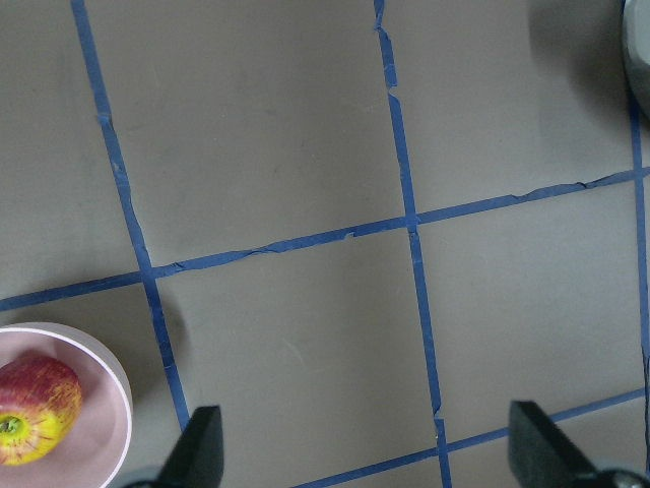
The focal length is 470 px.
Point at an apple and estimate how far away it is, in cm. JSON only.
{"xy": [35, 408], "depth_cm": 33.3}
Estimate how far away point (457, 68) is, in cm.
41.0
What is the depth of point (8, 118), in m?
0.36
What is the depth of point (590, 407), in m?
0.49
